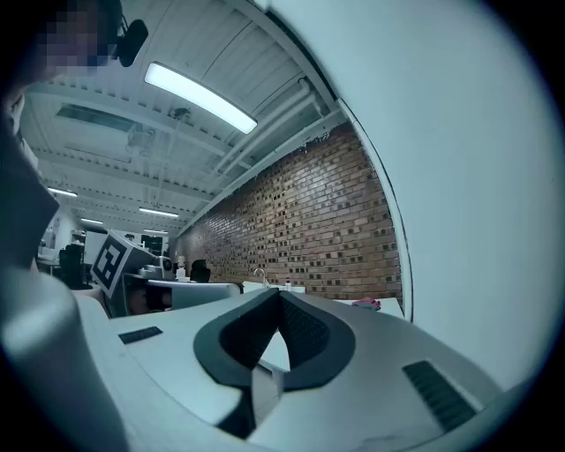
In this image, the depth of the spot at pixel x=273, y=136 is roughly 187 centimeters.
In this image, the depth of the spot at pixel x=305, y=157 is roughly 149 centimeters.
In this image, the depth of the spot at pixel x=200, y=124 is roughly 143 centimeters.
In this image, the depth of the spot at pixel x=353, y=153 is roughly 112 centimeters.
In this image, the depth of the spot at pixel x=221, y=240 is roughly 249 centimeters.
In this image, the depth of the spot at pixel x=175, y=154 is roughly 184 centimeters.
